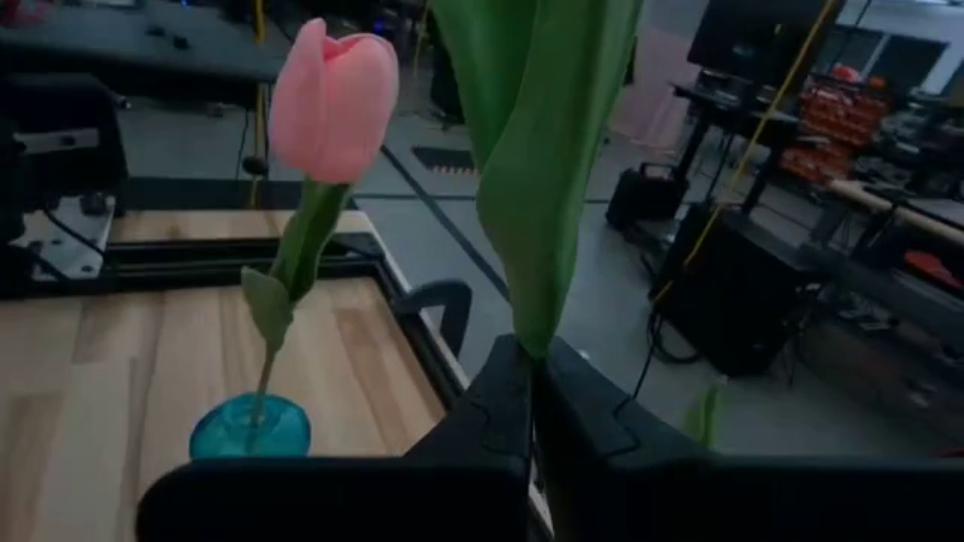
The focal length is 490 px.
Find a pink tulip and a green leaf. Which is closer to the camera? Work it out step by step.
Pink tulip: at (336, 88), depth ≈ 13.4 cm
Green leaf: at (265, 294), depth ≈ 19.1 cm
Comparison: 13.4 < 19.1
Closer: pink tulip
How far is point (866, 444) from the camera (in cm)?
184.6
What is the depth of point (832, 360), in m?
2.267
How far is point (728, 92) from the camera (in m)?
2.496
